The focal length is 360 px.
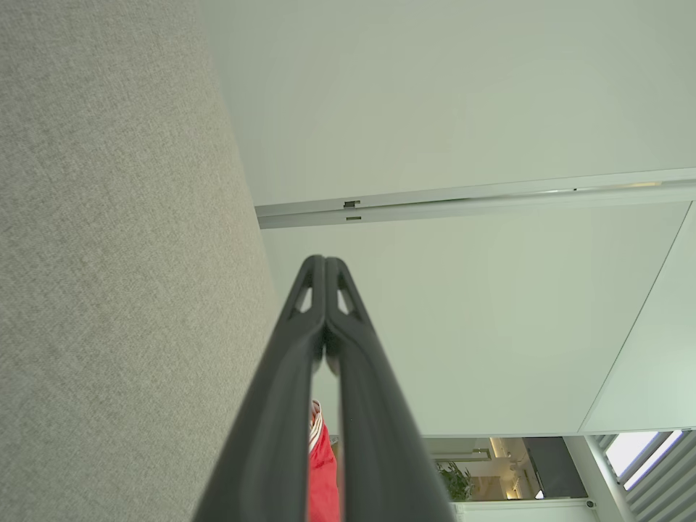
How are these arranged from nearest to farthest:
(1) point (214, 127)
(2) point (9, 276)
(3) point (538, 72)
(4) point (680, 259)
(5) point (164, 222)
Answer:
(2) point (9, 276), (5) point (164, 222), (1) point (214, 127), (3) point (538, 72), (4) point (680, 259)

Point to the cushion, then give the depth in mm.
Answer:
[30, 254], 131 mm

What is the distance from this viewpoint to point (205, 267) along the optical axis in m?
0.282

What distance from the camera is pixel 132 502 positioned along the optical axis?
7.31 inches

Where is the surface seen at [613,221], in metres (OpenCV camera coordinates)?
(0.525, -0.079, 0.734)

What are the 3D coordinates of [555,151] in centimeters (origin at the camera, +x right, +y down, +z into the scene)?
(36.5, -19.3, 64.4)

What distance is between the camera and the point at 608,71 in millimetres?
600

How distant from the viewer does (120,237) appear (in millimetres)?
184

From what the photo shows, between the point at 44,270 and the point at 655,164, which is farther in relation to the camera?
the point at 655,164

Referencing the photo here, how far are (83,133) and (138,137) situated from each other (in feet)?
0.151

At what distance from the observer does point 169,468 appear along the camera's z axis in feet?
0.723

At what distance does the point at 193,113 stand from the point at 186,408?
23.2cm

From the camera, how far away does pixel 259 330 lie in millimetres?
400

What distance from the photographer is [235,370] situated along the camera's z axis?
1.075ft

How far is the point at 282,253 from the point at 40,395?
26.38 inches

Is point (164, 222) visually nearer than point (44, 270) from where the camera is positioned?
No

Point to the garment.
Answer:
[322,464]

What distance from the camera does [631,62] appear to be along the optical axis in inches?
23.36
